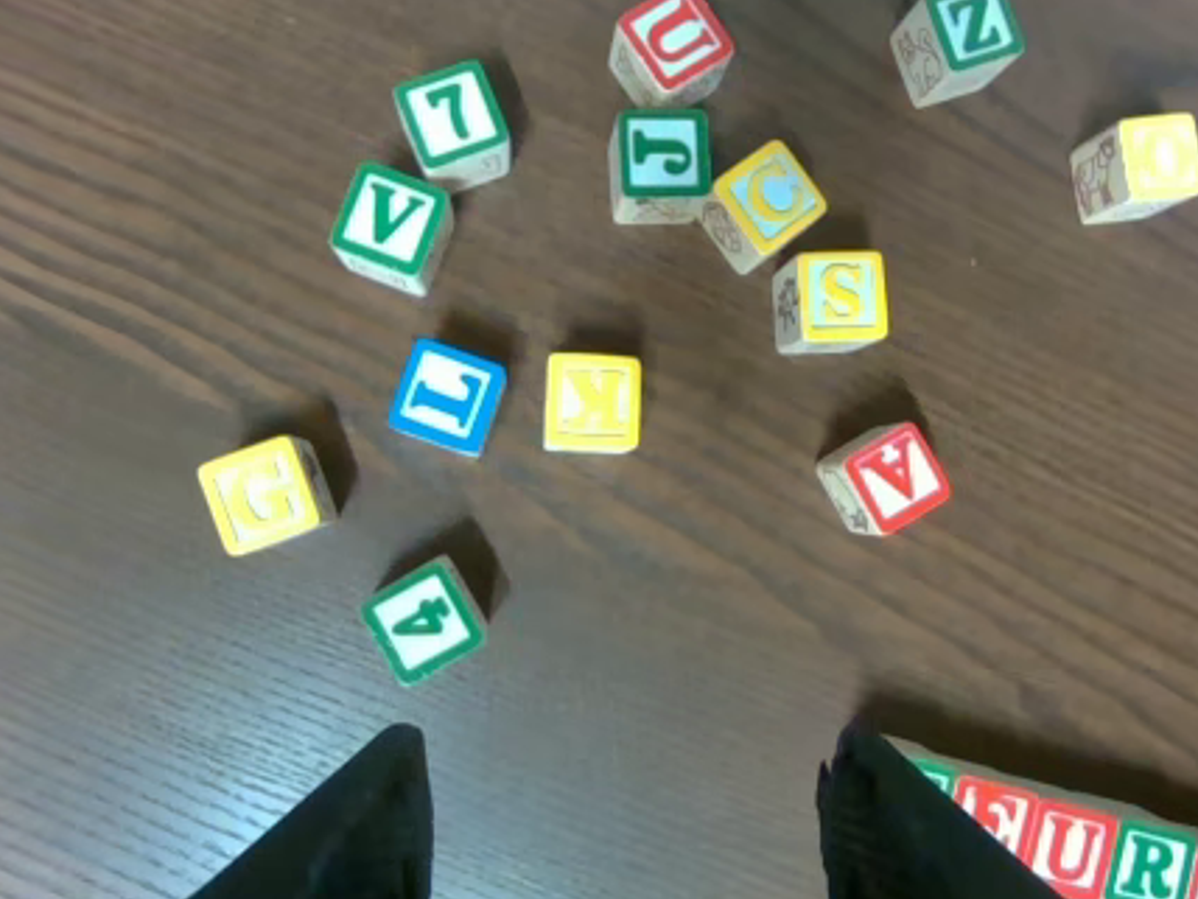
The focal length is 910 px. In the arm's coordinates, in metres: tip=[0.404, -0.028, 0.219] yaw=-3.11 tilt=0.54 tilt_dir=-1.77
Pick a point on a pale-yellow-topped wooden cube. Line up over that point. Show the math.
Pale-yellow-topped wooden cube: at (765, 205)
Where the gripper would land: (527, 596)
Gap right in the picture ≈ 0.076 m
Gap up in the picture ≈ 0.131 m
Picture right, in the arm's axes = (cos(yaw), sin(yaw)) = (cos(-3.11), sin(-3.11)) = (-1.000, -0.032)
Picture up, in the arm's axes = (-sin(yaw), cos(yaw)) = (0.032, -1.000)
Move = gap right × picture right + gap up × picture up = 0.076 × (-1.000, -0.032) + 0.131 × (0.032, -1.000) = (-0.072, -0.133) m
Target = tip + move = (0.404, -0.028) + (-0.072, -0.133) = (0.332, -0.161) m
Distance to move = √((-0.072)² + (-0.133)²) = 0.151 m
Lined up to begin with (within 0.02 m)? 0.151 ≥ 0.02, so no
